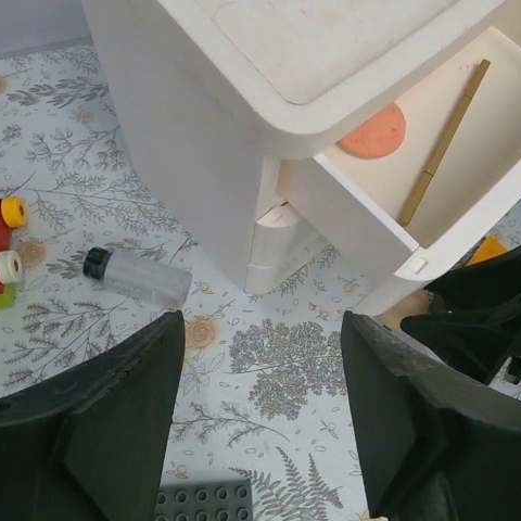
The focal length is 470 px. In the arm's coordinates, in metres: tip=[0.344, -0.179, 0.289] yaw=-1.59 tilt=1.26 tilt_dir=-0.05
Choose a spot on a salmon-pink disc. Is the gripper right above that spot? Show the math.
Salmon-pink disc: pixel (373, 140)
Spot straight below the gripper: (232, 406)
Error right in the picture ~ 0.081 m
Error up in the picture ~ 0.151 m
Picture right, in the arm's axes = (cos(yaw), sin(yaw)) = (cos(-1.59), sin(-1.59)) = (-0.019, -1.000)
Picture up, in the arm's axes = (-sin(yaw), cos(yaw)) = (1.000, -0.019)
Move = error right * picture right + error up * picture up = 0.081 * (-0.019, -1.000) + 0.151 * (1.000, -0.019) = (0.149, -0.084) m
New position = tip + move = (0.344, -0.179) + (0.149, -0.084) = (0.493, -0.263) m
Distance to move = sqrt(0.149**2 + (-0.084)**2) = 0.171 m
Lined up (within 0.02 m)? 0.171 >= 0.02, so no
